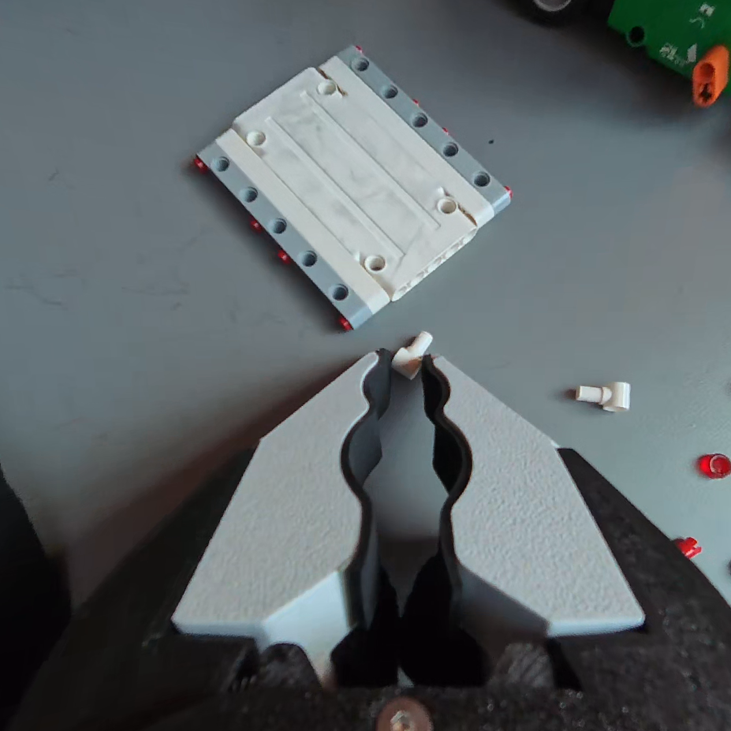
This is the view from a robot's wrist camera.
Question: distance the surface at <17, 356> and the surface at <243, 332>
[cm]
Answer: roughly 7.5 cm

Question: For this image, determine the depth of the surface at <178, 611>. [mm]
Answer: roughly 65 mm

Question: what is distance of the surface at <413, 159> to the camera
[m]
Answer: roughly 0.170 m

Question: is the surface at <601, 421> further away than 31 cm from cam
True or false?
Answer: false

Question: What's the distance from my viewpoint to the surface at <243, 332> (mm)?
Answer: roughly 164 mm

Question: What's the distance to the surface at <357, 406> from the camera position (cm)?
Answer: roughly 10.8 cm

